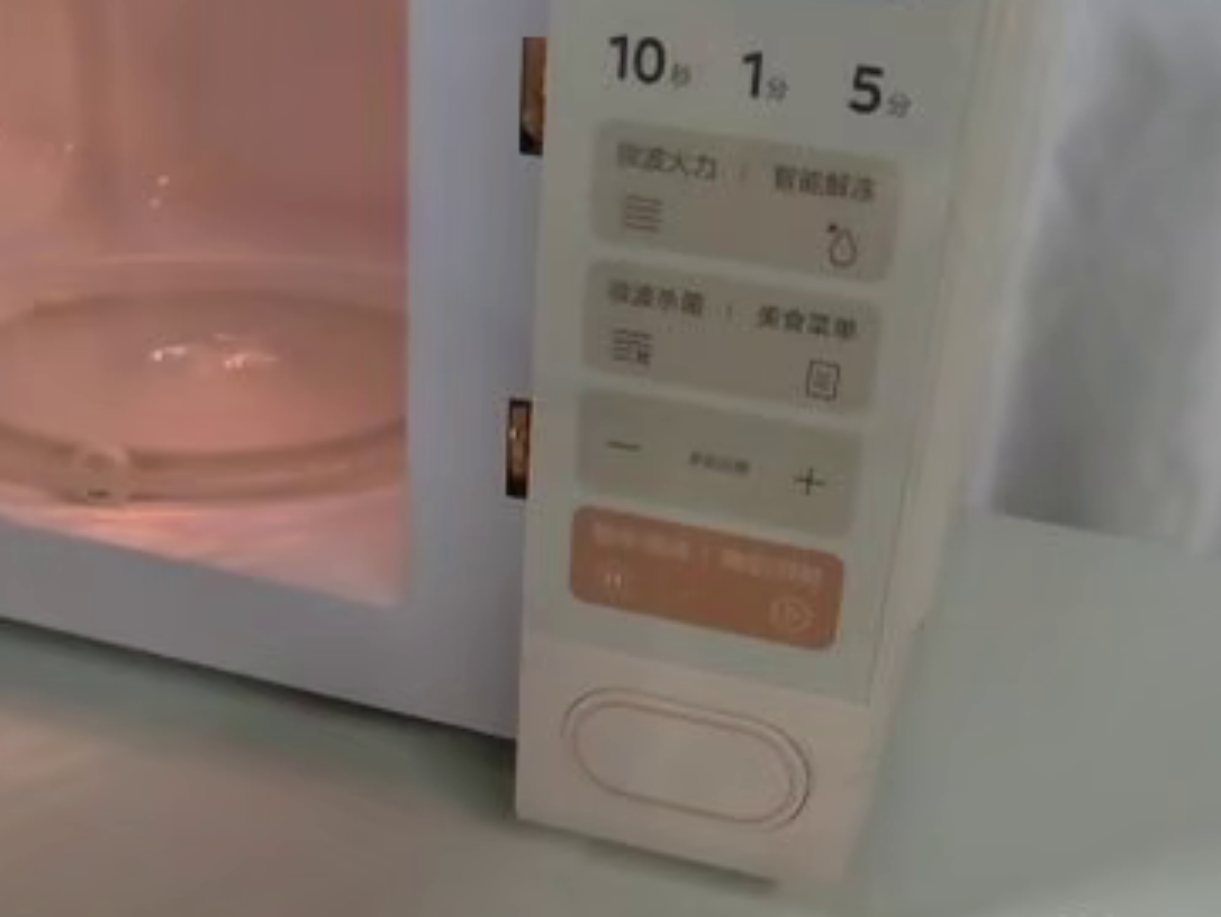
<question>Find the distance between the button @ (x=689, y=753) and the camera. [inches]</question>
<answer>11.9 in</answer>
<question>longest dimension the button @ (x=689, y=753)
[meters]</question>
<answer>0.058 m</answer>
